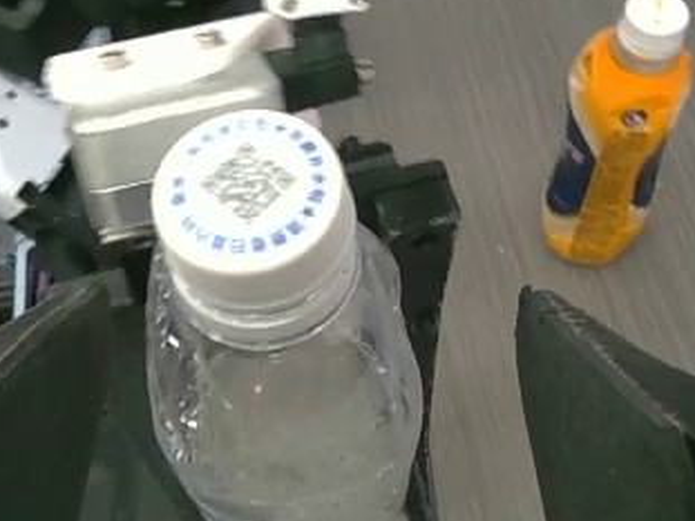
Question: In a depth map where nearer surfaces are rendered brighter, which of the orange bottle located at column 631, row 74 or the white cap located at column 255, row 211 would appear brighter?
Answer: The white cap

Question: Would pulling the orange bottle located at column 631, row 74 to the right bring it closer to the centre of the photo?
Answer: No

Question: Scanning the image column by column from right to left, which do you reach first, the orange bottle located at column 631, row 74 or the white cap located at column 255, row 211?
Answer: The orange bottle

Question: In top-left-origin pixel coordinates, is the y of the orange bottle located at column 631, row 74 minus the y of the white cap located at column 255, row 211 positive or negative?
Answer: Negative

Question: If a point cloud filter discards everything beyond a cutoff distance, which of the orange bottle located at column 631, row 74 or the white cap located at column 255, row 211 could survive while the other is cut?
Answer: The white cap

